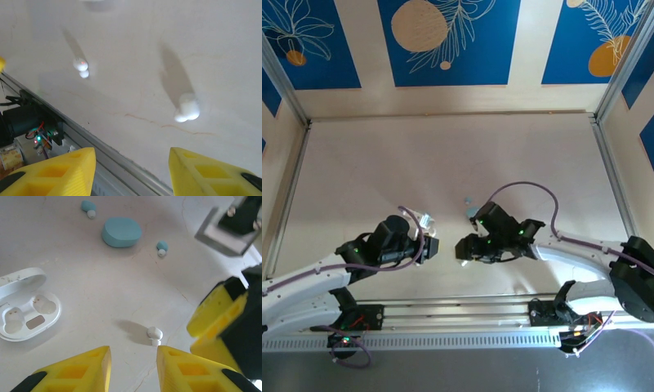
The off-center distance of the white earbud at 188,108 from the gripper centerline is 47 millimetres to the right.
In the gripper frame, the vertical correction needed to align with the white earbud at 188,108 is 4 millimetres up.
